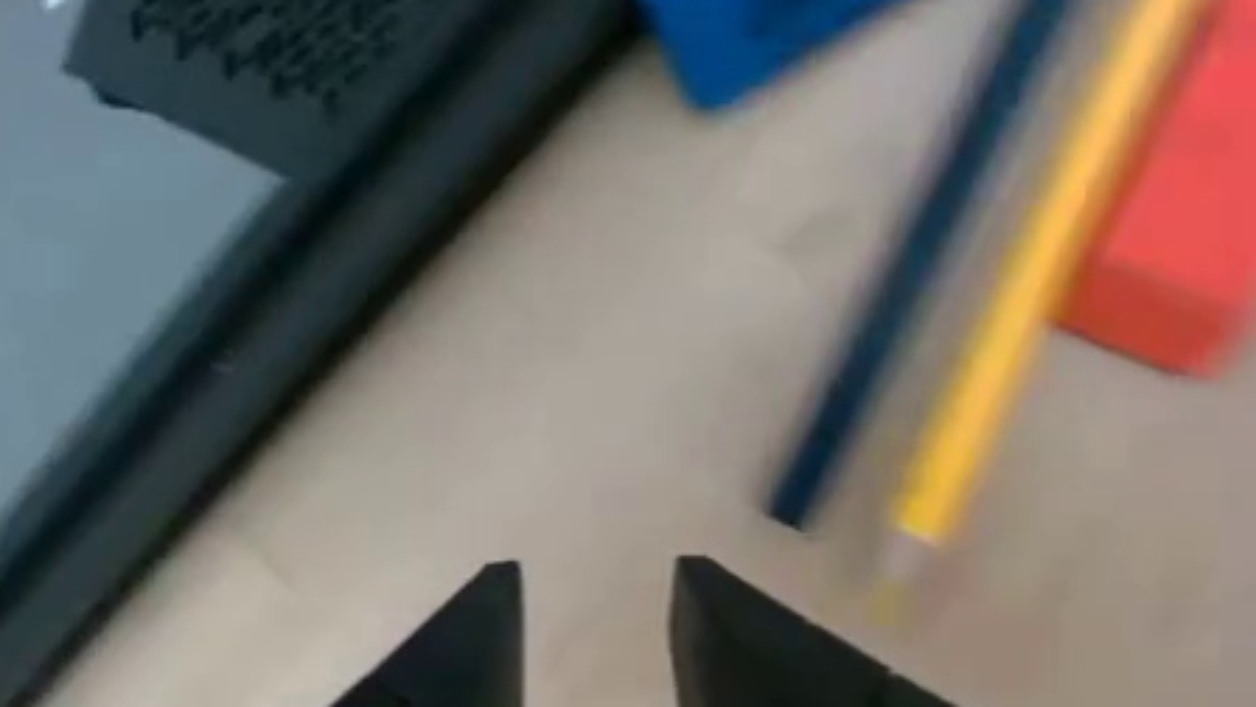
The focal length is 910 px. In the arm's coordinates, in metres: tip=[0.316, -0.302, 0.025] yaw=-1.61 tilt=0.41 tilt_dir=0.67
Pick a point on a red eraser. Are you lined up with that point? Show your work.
Red eraser: pixel (1229, 169)
Going straight down, the gripper lands at: (632, 546)
Gap right in the image ≈ 0.076 m
Gap up in the image ≈ 0.053 m
Image right, in the arm's axes = (cos(yaw), sin(yaw)) = (cos(-1.61), sin(-1.61)) = (-0.039, -0.999)
Image up, in the arm's axes = (-sin(yaw), cos(yaw)) = (0.999, -0.039)
Move = gap right · image right + gap up · image up = 0.076 · (-0.039, -0.999) + 0.053 · (0.999, -0.039) = (0.050, -0.078) m
Goal = tip + move = (0.316, -0.302) + (0.050, -0.078) = (0.366, -0.380) m
Distance to move = √(0.050² + (-0.078)²) = 0.093 m
Lined up (within 0.02 m)? 0.093 ≥ 0.02, so no
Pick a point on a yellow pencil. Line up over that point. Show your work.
Yellow pencil: pixel (1049, 251)
Going straight down, the gripper lands at: (632, 546)
Gap right in the image ≈ 0.055 m
Gap up in the image ≈ 0.043 m
Image right, in the arm's axes = (cos(yaw), sin(yaw)) = (cos(-1.61), sin(-1.61)) = (-0.039, -0.999)
Image up, in the arm's axes = (-sin(yaw), cos(yaw)) = (0.999, -0.039)
Move = gap right · image right + gap up · image up = 0.055 · (-0.039, -0.999) + 0.043 · (0.999, -0.039) = (0.041, -0.057) m
Goal = tip + move = (0.316, -0.302) + (0.041, -0.057) = (0.357, -0.359) m
Distance to move = √(0.041² + (-0.057)²) = 0.070 m
Lined up already (within 0.02 m)? 0.070 ≥ 0.02, so no
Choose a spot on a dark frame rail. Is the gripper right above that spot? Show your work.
Dark frame rail: pixel (306, 295)
Going straight down, the gripper lands at: (632, 546)
Gap right in the image ≈ -0.049 m
Gap up in the image ≈ 0.039 m
Image right, in the arm's axes = (cos(yaw), sin(yaw)) = (cos(-1.61), sin(-1.61)) = (-0.039, -0.999)
Image up, in the arm's axes = (-sin(yaw), cos(yaw)) = (0.999, -0.039)
Move = gap right · image right + gap up · image up = -0.049 · (-0.039, -0.999) + 0.039 · (0.999, -0.039) = (0.041, 0.047) m
Goal = tip + move = (0.316, -0.302) + (0.041, 0.047) = (0.357, -0.255) m
Distance to move = √(0.041² + 0.047²) = 0.062 m
Lined up (within 0.02 m)? 0.062 ≥ 0.02, so no
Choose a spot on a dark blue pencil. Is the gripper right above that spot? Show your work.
Dark blue pencil: pixel (901, 287)
Going straight down, the gripper lands at: (632, 546)
Gap right in the image ≈ 0.038 m
Gap up in the image ≈ 0.040 m
Image right, in the arm's axes = (cos(yaw), sin(yaw)) = (cos(-1.61), sin(-1.61)) = (-0.039, -0.999)
Image up, in the arm's axes = (-sin(yaw), cos(yaw)) = (0.999, -0.039)
Move = gap right · image right + gap up · image up = 0.038 · (-0.039, -0.999) + 0.040 · (0.999, -0.039) = (0.038, -0.040) m
Goal = tip + move = (0.316, -0.302) + (0.038, -0.040) = (0.354, -0.342) m
Distance to move = √(0.038² + (-0.040)²) = 0.055 m
Lined up (within 0.02 m)? 0.055 ≥ 0.02, so no
